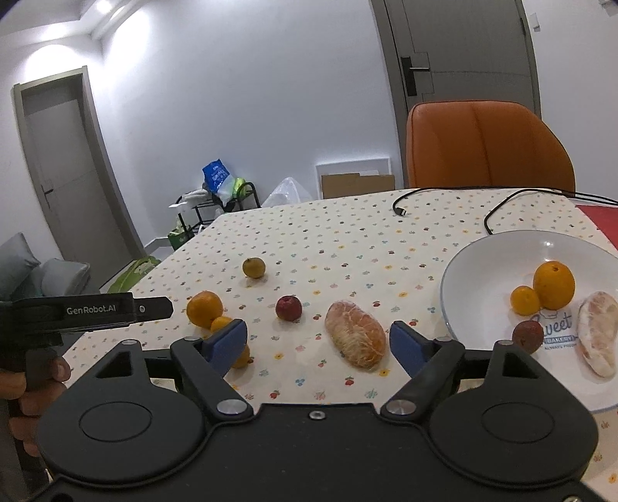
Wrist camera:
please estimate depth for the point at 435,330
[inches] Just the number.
8.5
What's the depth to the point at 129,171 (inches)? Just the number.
89.2
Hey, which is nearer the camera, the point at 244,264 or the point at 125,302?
point at 125,302
